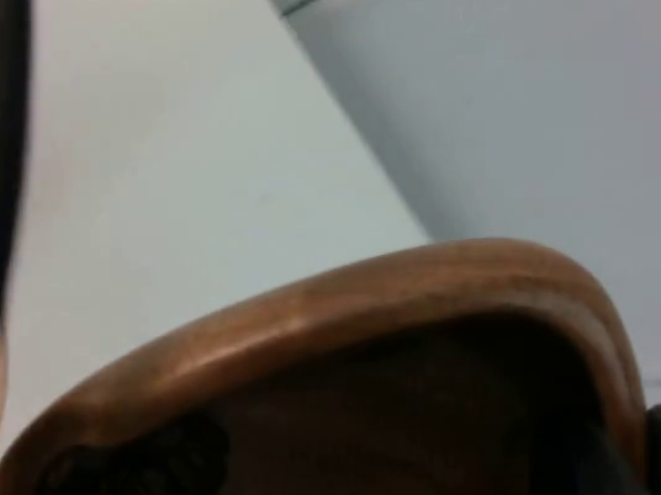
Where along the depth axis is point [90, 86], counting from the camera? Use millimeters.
Somewhere near 412 millimeters.
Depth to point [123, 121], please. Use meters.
0.422 meters or so.
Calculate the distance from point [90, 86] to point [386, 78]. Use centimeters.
approx 22.6 centimeters
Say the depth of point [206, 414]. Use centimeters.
I'd estimate 12.5 centimeters.
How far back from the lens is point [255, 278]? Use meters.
Roughly 0.467 meters from the viewpoint.
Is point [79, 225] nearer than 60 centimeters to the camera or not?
yes
